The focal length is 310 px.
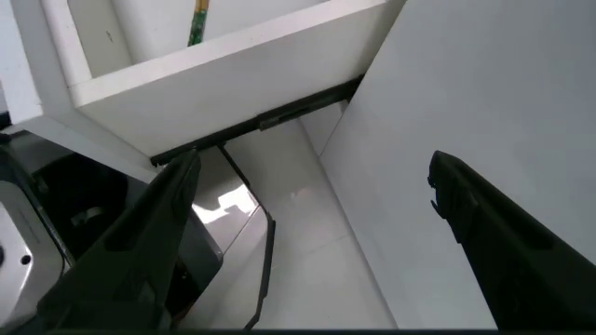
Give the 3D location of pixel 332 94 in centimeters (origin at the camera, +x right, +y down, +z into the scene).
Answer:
(4.5, -8.9, 37.8)

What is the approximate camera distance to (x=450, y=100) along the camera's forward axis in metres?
0.215

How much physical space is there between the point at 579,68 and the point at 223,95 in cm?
24.6

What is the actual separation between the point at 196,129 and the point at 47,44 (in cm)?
14.1

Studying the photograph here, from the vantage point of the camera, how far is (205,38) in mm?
379

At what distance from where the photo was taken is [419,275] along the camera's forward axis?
1.270 feet

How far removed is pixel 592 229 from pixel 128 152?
13.40 inches

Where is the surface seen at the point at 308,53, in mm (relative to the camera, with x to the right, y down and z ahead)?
(11, -103, 278)

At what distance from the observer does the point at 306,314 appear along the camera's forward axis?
0.645 metres

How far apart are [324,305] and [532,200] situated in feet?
1.801

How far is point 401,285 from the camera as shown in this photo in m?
0.459

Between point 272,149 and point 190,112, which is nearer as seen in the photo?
point 190,112

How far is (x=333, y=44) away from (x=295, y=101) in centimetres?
9.9

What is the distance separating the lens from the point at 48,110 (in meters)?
0.182

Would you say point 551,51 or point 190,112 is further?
point 190,112

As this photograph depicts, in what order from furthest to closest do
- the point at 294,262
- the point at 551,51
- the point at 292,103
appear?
the point at 294,262, the point at 292,103, the point at 551,51

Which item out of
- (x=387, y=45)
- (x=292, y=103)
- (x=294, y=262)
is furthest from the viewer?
(x=294, y=262)

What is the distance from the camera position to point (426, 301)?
39.8cm

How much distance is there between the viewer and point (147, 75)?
8.77 inches

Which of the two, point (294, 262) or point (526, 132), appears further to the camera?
point (294, 262)

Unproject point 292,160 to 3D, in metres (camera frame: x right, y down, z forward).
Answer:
(-0.009, -0.013, 0.706)

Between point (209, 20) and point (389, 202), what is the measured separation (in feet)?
1.066

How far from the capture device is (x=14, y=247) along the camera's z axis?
10.20 inches
